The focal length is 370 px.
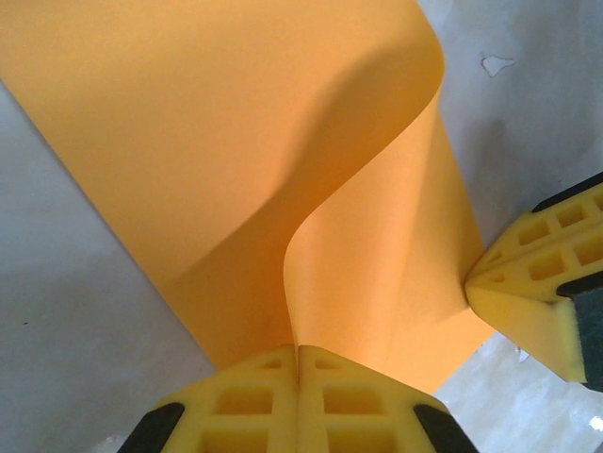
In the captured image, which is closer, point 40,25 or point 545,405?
point 40,25

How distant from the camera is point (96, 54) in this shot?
0.07 meters

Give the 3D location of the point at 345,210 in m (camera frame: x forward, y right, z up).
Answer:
(0.105, 0.014, 0.005)

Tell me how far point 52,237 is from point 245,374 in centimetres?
4.9

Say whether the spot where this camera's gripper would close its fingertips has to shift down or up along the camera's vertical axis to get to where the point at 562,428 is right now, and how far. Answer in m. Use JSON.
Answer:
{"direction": "down", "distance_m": 0.064}

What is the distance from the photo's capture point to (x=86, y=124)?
76 millimetres

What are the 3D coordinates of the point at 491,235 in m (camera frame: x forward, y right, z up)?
(0.137, 0.073, -0.002)

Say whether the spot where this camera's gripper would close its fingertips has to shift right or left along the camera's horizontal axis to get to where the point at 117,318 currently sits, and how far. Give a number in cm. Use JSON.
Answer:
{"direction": "left", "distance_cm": 4.1}

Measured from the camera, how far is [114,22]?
7.6cm

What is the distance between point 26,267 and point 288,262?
0.193 feet

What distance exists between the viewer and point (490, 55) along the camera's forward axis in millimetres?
124

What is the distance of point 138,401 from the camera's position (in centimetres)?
8.9

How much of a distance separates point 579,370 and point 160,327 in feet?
0.38

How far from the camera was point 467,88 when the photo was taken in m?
0.12

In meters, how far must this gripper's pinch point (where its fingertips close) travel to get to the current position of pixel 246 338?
0.02

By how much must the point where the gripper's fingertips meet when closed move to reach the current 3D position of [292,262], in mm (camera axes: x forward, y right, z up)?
(6, -2, 25)

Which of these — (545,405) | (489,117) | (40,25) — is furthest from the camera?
(545,405)

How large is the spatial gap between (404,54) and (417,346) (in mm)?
95

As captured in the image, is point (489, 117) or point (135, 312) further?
point (489, 117)

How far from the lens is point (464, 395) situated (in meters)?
0.14

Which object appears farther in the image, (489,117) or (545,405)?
(545,405)

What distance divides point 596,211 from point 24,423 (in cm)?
15.8

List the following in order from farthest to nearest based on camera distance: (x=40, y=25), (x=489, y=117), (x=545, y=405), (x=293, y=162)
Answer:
(x=545, y=405)
(x=489, y=117)
(x=293, y=162)
(x=40, y=25)

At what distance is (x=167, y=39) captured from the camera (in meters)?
0.08

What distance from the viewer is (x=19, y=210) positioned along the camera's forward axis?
7.3 centimetres

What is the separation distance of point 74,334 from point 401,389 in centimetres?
7.0

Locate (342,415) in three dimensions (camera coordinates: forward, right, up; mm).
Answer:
(62, 8, -31)
